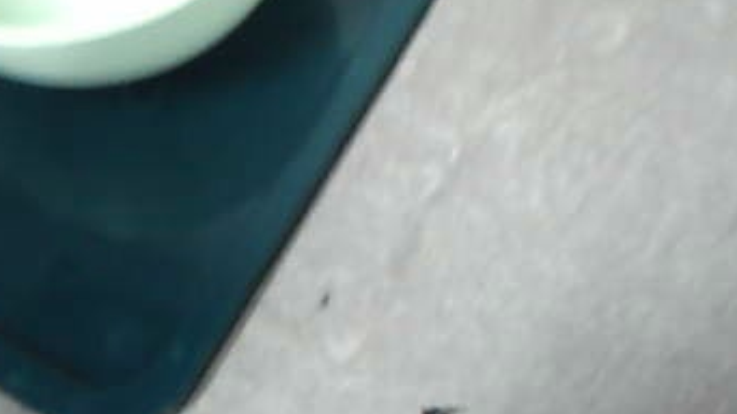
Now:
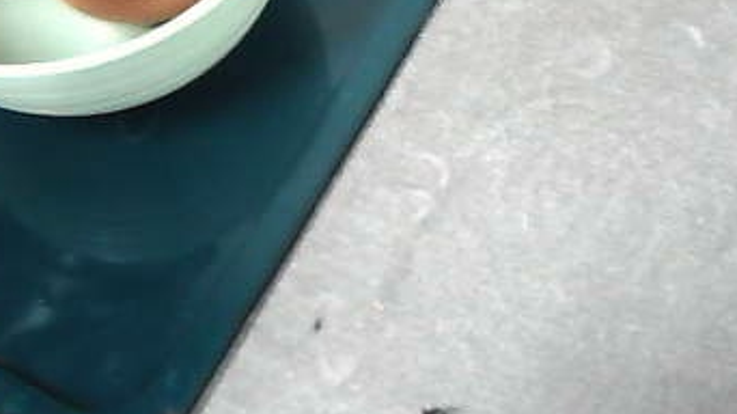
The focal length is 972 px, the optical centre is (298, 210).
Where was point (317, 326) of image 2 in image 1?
[325, 301]
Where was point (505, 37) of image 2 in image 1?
[518, 8]
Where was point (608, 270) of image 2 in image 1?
[620, 247]
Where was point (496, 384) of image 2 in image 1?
[505, 362]
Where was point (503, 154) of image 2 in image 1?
[515, 127]
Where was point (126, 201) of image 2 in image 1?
[131, 173]
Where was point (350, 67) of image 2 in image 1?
[359, 38]
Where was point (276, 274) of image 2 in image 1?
[283, 249]
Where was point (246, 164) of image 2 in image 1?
[253, 137]
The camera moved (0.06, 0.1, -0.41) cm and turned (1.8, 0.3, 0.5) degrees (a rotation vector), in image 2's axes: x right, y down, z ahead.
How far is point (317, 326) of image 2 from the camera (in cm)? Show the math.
In image 1: (325, 301)
Lens distortion: small
Corrected for the turn = (325, 301) rotated by (-1.8, -0.3, -0.5) degrees = (321, 332)
Disparity in y = 332 − 326 = 6 px, too small to triangulate
Depth ≈ 26.8 cm
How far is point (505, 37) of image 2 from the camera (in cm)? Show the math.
In image 1: (518, 8)
Lens distortion: small
Corrected for the turn = (518, 8) rotated by (-1.8, -0.3, -0.5) degrees = (510, 38)
Disparity in x = 510 − 505 = 5 px, too small to triangulate
Depth ≈ 30.3 cm
